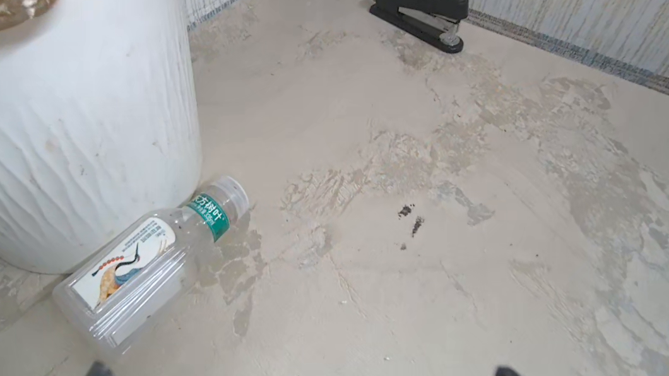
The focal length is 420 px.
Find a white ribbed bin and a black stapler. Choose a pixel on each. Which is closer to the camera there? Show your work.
White ribbed bin: at (41, 123), depth ~ 25.4 cm
Black stapler: at (428, 13), depth ~ 59.5 cm
Comparison: 25.4 < 59.5
Answer: white ribbed bin
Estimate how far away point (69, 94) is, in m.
0.252
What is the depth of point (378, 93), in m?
0.539
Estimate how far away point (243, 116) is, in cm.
50.8
